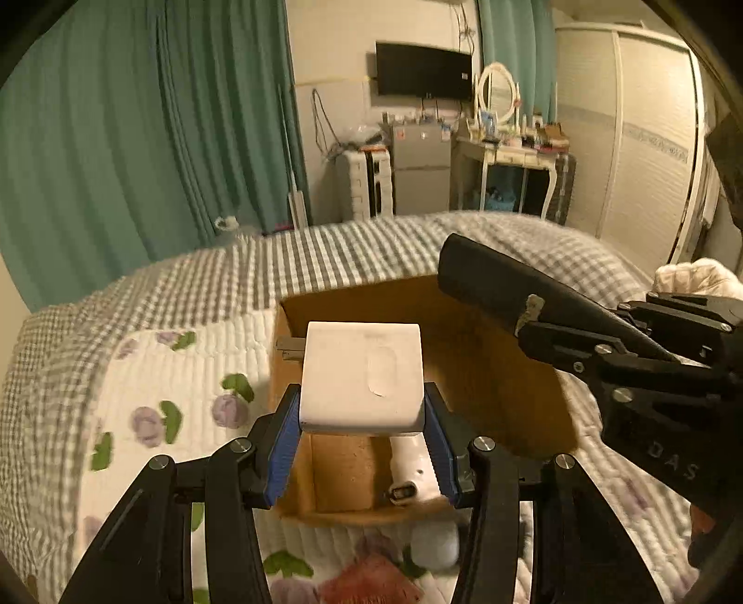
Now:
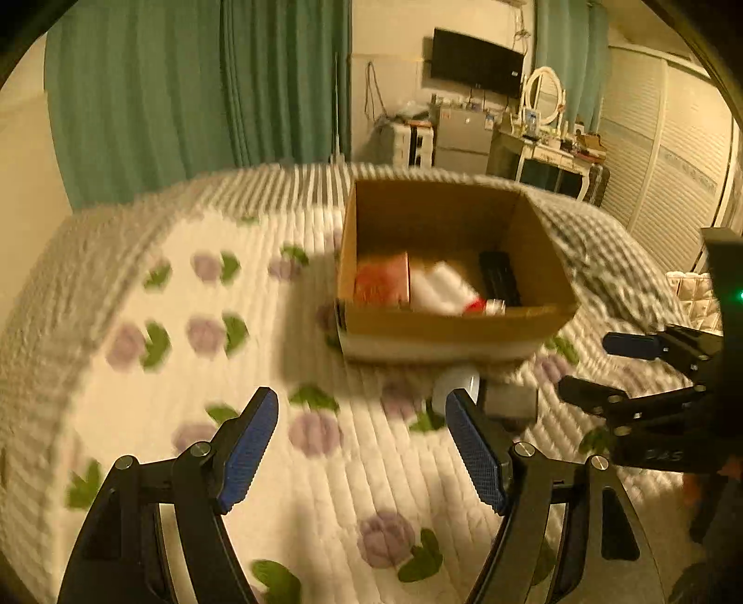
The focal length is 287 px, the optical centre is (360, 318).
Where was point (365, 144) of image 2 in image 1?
[321, 176]
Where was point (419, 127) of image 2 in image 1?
[374, 151]
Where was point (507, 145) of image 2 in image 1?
[467, 152]
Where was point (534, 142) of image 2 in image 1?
[495, 145]
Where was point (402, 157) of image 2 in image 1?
[360, 186]
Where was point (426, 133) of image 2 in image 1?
[382, 157]
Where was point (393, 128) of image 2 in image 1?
[347, 157]
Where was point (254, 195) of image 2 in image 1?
[190, 300]
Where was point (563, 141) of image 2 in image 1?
[524, 137]
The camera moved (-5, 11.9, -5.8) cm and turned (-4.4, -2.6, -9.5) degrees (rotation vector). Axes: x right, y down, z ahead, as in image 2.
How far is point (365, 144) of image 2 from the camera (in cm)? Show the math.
In image 1: (321, 176)
Lens distortion: too large to triangulate
Estimated depth ≈ 188.4 cm
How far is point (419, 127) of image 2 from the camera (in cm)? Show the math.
In image 1: (374, 151)
Lens distortion: too large to triangulate
Estimated depth ≈ 144.8 cm
